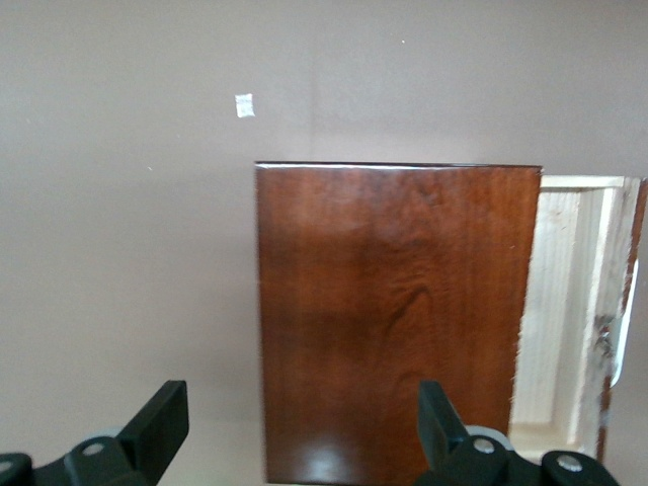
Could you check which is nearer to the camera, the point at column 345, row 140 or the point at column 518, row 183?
The point at column 518, row 183.

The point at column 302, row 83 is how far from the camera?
534 mm.

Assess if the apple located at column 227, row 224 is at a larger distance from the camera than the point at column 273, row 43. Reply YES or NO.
I can't find the apple in this picture.

